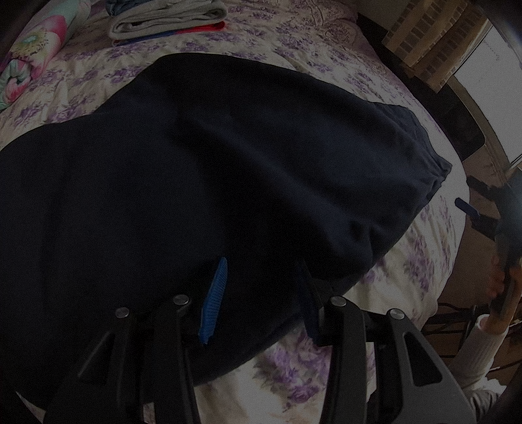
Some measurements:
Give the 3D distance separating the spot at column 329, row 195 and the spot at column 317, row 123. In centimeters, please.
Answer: 7.0
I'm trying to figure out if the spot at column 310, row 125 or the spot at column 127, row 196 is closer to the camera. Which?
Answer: spot at column 127, row 196
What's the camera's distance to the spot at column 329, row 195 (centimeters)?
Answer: 13.8
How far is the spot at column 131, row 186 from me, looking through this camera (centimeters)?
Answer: 10.8
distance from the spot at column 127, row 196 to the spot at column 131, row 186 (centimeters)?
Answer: 0.7
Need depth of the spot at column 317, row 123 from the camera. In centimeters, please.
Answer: 16.0
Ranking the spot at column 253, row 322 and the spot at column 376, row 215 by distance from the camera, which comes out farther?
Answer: spot at column 376, row 215
